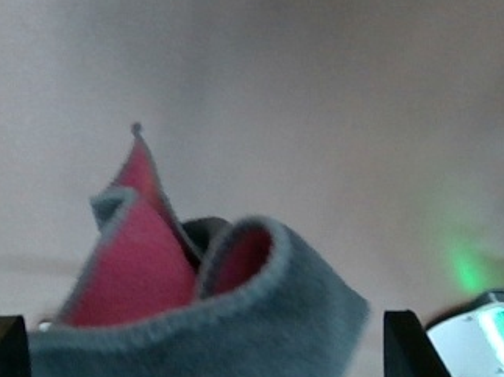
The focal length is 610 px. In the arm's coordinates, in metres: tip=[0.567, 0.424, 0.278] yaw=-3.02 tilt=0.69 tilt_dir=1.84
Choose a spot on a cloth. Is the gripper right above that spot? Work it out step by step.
Cloth: pixel (198, 348)
Where the gripper would land: (208, 317)
Gap right in the picture ≈ -0.003 m
Gap up in the picture ≈ -0.007 m
Picture right, in the arm's axes = (cos(yaw), sin(yaw)) = (cos(-3.02), sin(-3.02)) = (-0.993, -0.121)
Picture up, in the arm's axes = (-sin(yaw), cos(yaw)) = (0.121, -0.993)
Move = gap right × picture right + gap up × picture up = -0.003 × (-0.993, -0.121) + (-0.007) × (0.121, -0.993) = (0.002, 0.007) m
New position = tip + move = (0.567, 0.424) + (0.002, 0.007) = (0.569, 0.431) m
Distance to move = √(0.002² + 0.007²) = 0.007 m
Lined up (within 0.02 m)? 0.007 < 0.02, so yes
